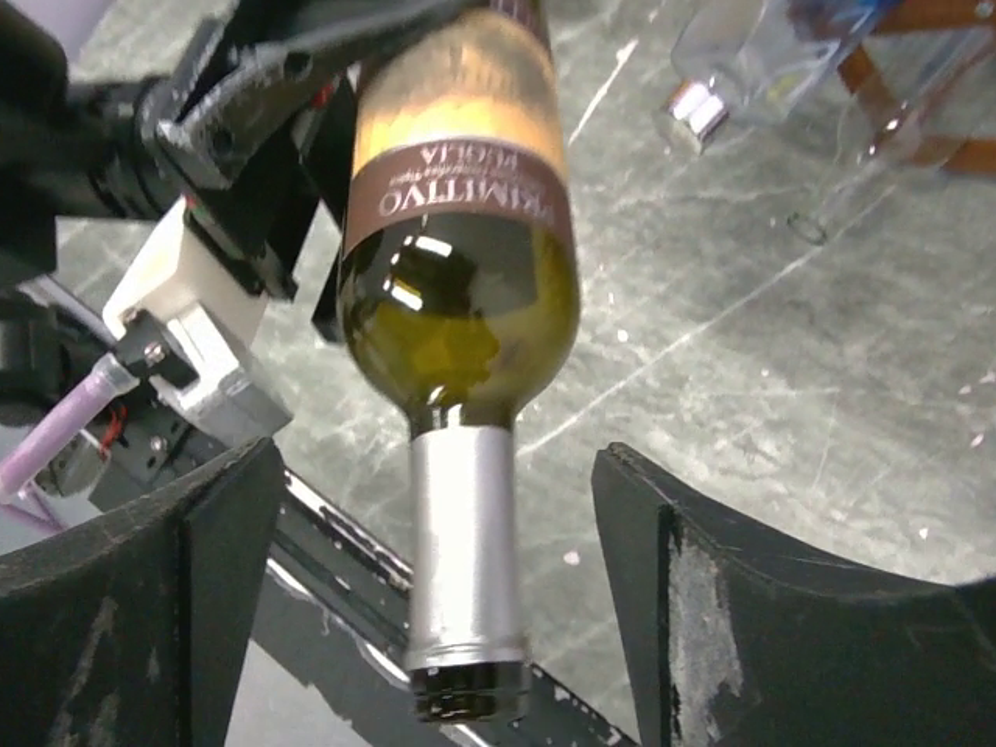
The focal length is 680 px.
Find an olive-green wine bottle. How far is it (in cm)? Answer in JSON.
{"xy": [458, 288], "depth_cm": 17.9}
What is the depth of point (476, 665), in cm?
15.7
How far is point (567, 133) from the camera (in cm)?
52.7
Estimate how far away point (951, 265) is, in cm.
43.8
